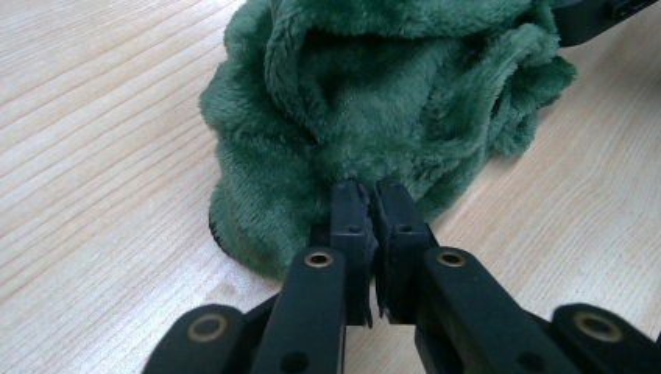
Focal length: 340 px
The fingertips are 1.1 inches off the table.
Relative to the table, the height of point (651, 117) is 0.0 inches.
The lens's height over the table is 5.3 inches.
